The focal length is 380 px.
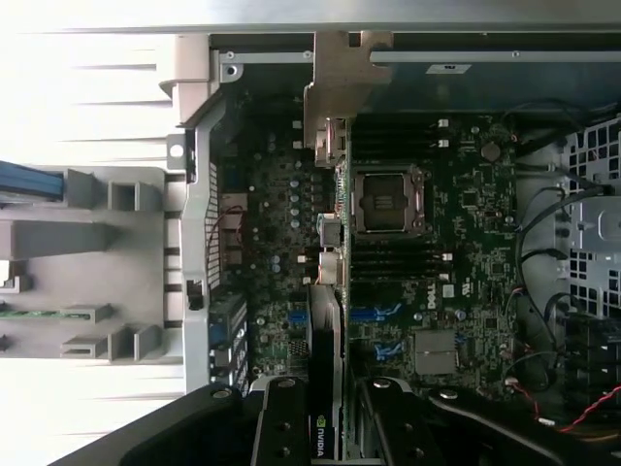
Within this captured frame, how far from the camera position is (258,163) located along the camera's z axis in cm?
39.4

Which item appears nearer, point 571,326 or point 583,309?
point 571,326

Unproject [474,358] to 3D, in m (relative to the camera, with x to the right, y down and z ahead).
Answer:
(0.176, 0.129, 0.404)

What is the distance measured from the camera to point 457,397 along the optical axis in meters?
0.10

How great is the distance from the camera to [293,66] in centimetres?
25.6

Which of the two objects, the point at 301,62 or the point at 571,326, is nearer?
the point at 301,62

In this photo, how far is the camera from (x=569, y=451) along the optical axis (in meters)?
0.07

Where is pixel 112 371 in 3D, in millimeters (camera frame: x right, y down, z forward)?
(-216, 146, 413)

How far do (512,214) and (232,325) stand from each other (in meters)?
0.31

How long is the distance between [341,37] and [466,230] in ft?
1.08

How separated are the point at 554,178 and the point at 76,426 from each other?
1.935ft

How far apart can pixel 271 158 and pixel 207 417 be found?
0.33 m

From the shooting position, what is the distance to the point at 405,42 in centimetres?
24.7

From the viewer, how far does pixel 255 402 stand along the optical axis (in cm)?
10.2

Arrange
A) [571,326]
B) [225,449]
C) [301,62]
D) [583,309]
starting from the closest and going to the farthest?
[225,449] → [301,62] → [571,326] → [583,309]

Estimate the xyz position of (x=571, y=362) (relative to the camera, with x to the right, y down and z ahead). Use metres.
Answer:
(0.246, 0.117, 0.354)

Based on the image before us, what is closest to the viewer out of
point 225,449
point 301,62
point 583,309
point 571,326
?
point 225,449

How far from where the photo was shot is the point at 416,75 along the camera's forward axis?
297 millimetres

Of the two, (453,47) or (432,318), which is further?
(432,318)

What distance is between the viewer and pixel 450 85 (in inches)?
12.69

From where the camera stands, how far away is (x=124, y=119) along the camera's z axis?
1.346 ft

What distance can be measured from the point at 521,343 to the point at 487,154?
20.1 cm
